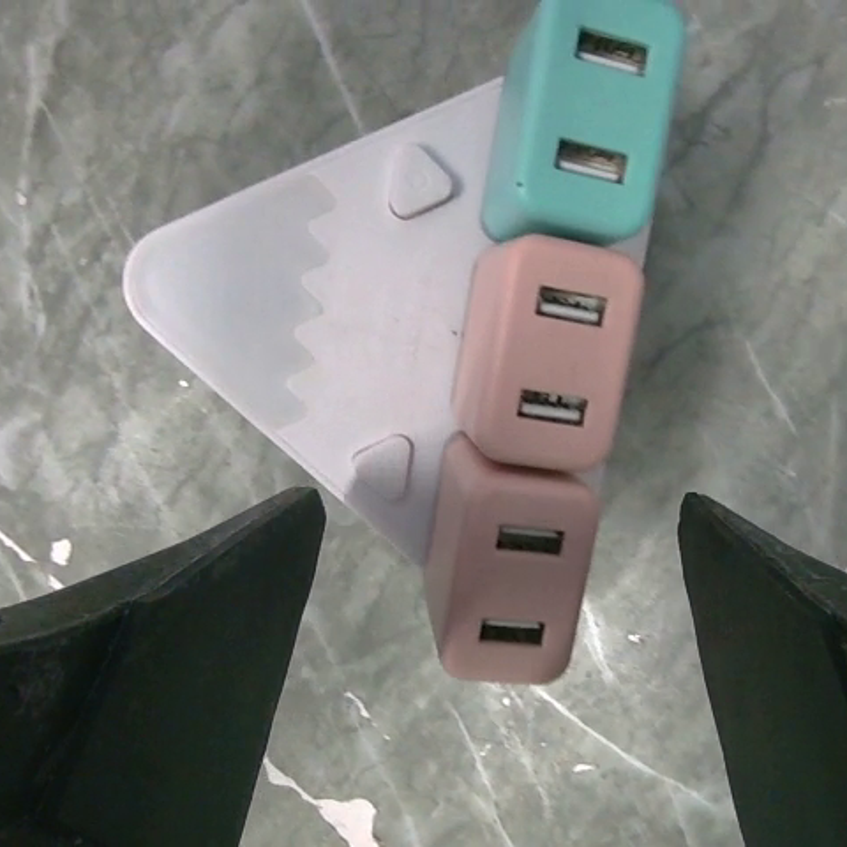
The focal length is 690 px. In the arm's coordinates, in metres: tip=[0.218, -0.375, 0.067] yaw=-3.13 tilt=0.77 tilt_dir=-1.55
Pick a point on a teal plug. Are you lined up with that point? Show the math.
Teal plug: at (592, 78)
Spot straight below the gripper: (531, 515)
Offset right in the picture: about 0.010 m
Offset up in the picture: about 0.080 m
Picture right, in the arm's axes = (cos(yaw), sin(yaw)) = (cos(-3.13), sin(-3.13)) = (-1.000, -0.012)
Picture up, in the arm's axes = (-sin(yaw), cos(yaw)) = (0.012, -1.000)
Move = offset right * picture right + offset up * picture up = 0.010 * (-1.000, -0.012) + 0.080 * (0.012, -1.000) = (-0.009, -0.080) m
Goal = tip + move = (0.218, -0.375) + (-0.009, -0.080) = (0.209, -0.455) m
Length of the move = sqrt((-0.009)^2 + (-0.080)^2) = 0.081 m
Lined up (within 0.02 m)? 0.081 >= 0.02, so no
